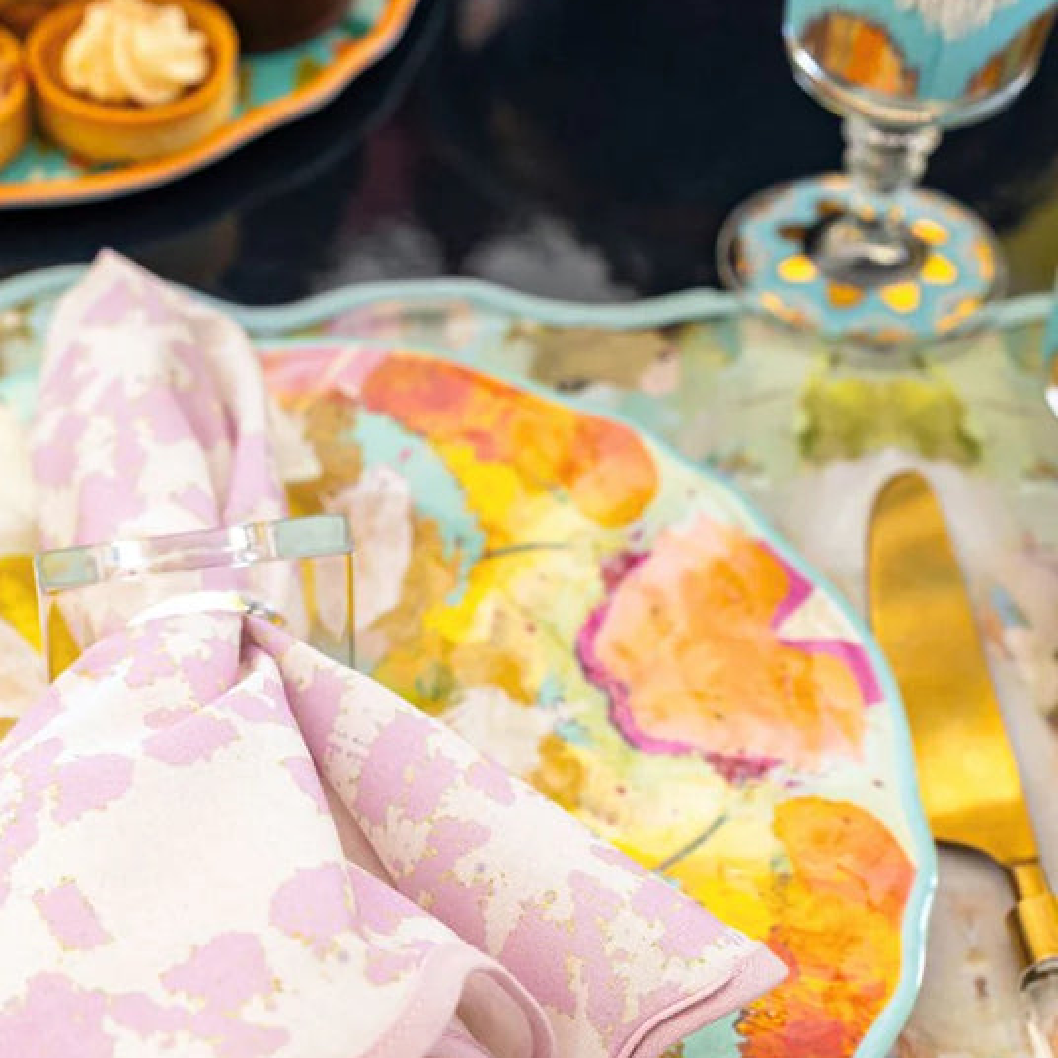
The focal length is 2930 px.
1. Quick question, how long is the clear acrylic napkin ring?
0.061m.
